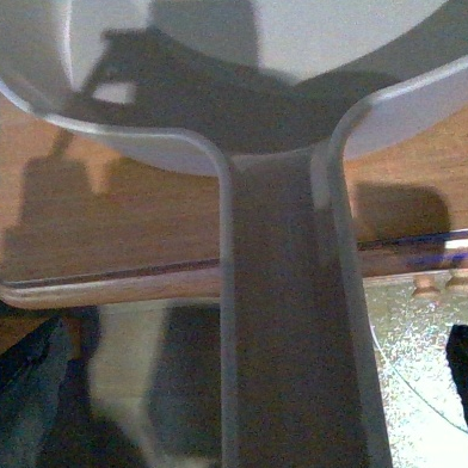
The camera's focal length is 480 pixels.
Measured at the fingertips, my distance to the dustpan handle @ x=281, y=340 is 0.6 centimetres.
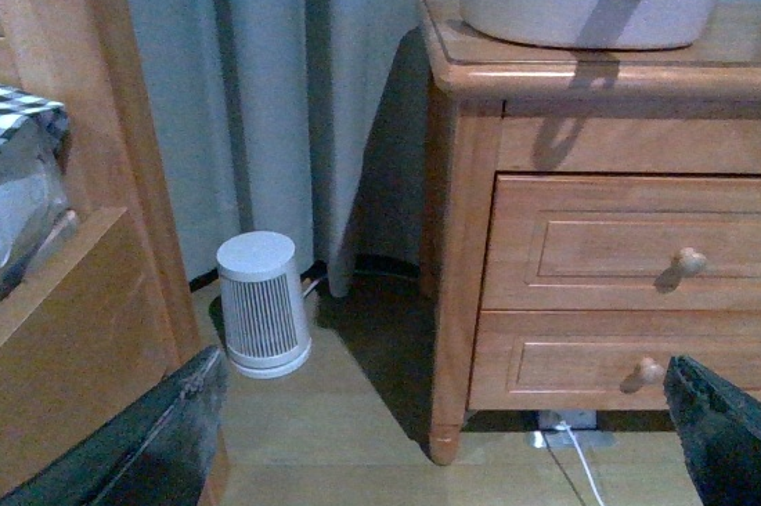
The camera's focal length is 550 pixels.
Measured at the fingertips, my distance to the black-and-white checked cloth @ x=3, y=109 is 37.0 centimetres.
